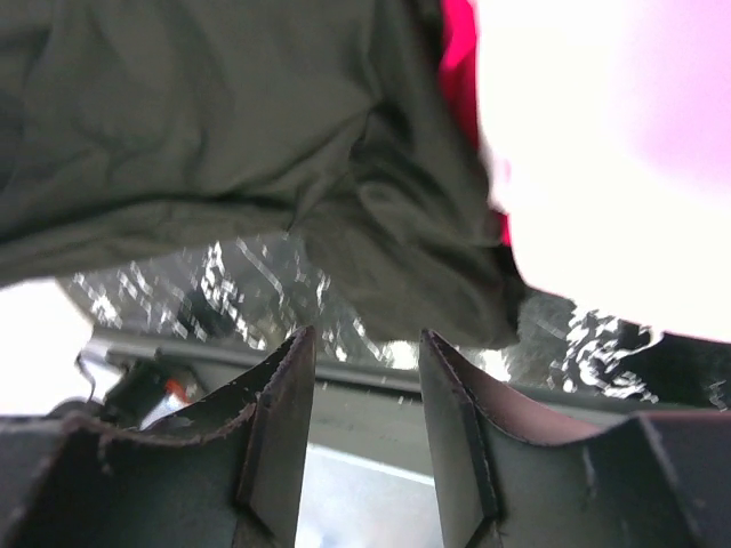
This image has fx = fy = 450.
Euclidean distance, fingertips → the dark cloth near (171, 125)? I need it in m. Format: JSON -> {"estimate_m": 0.259}
